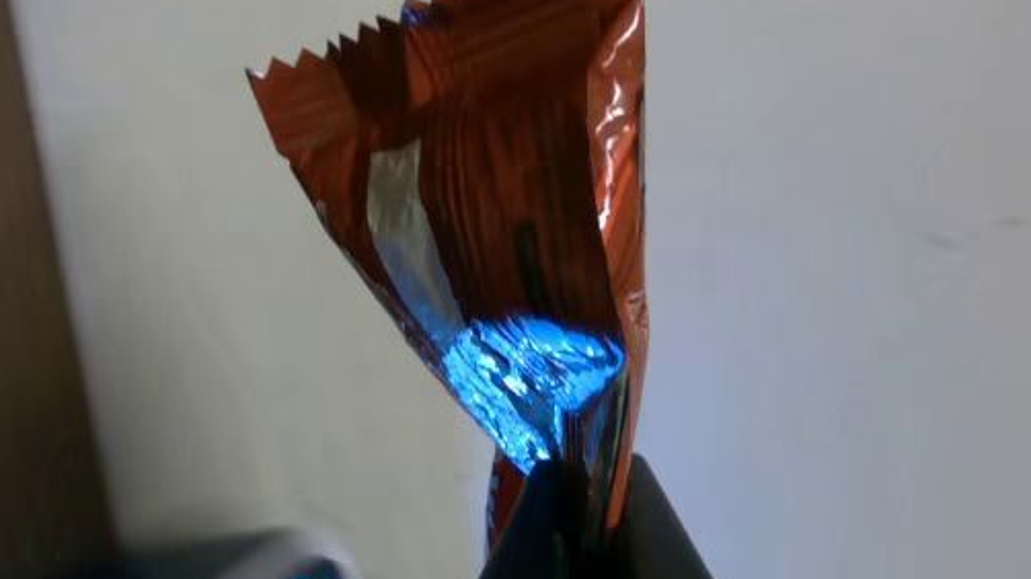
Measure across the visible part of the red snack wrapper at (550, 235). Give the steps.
Physical size ≈ 5.1 cm
Edge pixels: (432, 2), (638, 408)
Apparent size = sqrt((638 - 432)^2 + (408 - 2)^2) = 455 px
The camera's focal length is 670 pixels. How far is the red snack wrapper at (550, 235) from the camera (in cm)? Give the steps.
Depth = focal length * physical size / apparent size = 670 * 5.1 / 455 = 7.5 cm
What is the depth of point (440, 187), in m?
0.07
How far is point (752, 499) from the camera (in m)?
0.23
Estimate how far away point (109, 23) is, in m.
0.20
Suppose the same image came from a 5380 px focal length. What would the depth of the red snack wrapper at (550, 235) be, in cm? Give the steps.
Depth = focal length * physical size / apparent size = 5380 * 5.1 / 455 = 60.3 cm
